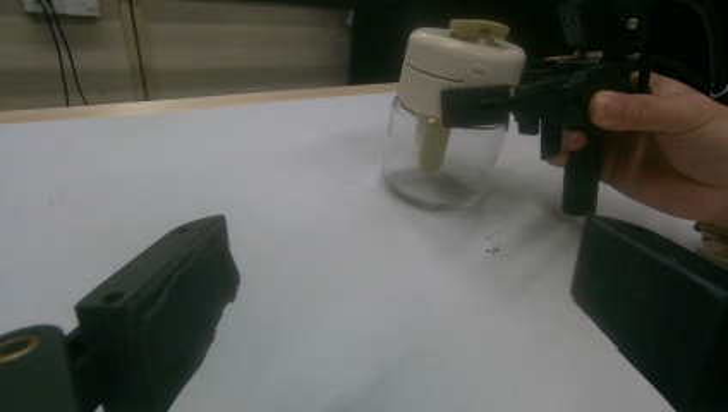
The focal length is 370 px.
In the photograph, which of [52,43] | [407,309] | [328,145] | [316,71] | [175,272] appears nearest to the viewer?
[175,272]

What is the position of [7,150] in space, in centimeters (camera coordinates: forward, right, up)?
(26.5, -25.5, 4.0)

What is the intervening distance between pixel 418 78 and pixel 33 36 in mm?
1315

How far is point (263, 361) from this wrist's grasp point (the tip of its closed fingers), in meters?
0.089

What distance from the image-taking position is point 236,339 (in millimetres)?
164

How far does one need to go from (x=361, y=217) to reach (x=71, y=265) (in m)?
0.164

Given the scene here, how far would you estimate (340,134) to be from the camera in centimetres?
37.5

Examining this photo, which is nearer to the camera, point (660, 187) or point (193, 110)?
point (660, 187)

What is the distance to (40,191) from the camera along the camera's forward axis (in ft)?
0.757

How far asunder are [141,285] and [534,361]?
0.177 m

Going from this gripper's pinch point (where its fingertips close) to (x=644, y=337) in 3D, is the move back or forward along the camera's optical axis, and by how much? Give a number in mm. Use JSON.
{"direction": "back", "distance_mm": 41}

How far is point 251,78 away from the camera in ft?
5.165

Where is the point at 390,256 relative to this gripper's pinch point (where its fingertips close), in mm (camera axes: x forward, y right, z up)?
(114, 6, -23)

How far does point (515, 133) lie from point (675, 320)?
16.98 inches

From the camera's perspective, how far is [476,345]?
180mm

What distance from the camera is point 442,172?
0.259 metres

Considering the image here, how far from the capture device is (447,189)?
0.873 ft

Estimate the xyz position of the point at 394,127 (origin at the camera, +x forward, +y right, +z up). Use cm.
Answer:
(27.1, 2.2, 5.7)

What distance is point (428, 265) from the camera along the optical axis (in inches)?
8.90

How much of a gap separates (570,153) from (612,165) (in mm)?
34

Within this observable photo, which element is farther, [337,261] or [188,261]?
[337,261]

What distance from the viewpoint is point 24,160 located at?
0.257m

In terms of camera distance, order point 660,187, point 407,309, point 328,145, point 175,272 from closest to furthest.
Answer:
point 175,272, point 407,309, point 660,187, point 328,145

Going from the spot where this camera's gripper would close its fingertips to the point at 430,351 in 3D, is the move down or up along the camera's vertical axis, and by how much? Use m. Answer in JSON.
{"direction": "down", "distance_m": 0.060}

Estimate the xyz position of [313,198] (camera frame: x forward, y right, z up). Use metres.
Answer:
(0.270, -0.037, 0.006)

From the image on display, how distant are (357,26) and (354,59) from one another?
0.137 m

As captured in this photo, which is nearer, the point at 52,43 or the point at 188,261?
the point at 188,261
